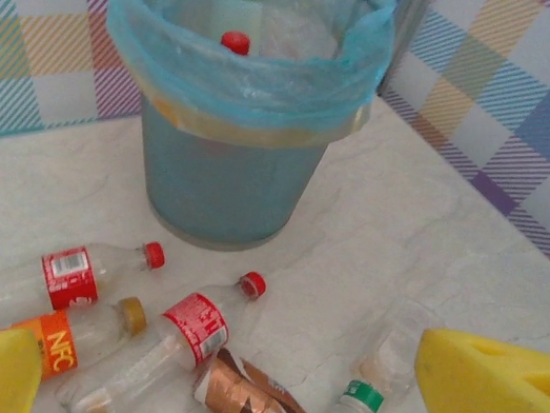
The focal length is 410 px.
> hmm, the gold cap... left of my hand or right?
Easy: left.
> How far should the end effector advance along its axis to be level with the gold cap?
Close to 26.4 centimetres.
